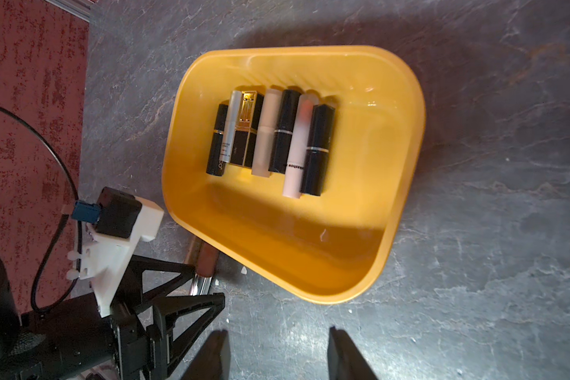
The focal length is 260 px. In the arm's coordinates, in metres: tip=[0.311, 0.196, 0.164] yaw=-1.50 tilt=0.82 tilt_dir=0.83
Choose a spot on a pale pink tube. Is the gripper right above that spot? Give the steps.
Pale pink tube: pixel (297, 154)
Where the gripper would land: (359, 294)
Gap right in the picture ≈ -0.071 m
Gap up in the picture ≈ 0.100 m
Picture right, in the arm's axes = (cos(yaw), sin(yaw)) = (cos(-1.50), sin(-1.50)) = (0.071, -0.997)
Picture up, in the arm's axes = (-sin(yaw), cos(yaw)) = (0.997, 0.071)
Move = gap right × picture right + gap up × picture up = -0.071 × (0.071, -0.997) + 0.100 × (0.997, 0.071) = (0.095, 0.078) m
Goal = tip + move = (0.311, 0.196) + (0.095, 0.078) = (0.406, 0.274) m
Distance to move = √(0.095² + 0.078²) = 0.123 m
Lined up (within 0.02 m)? 0.123 ≥ 0.02, so no
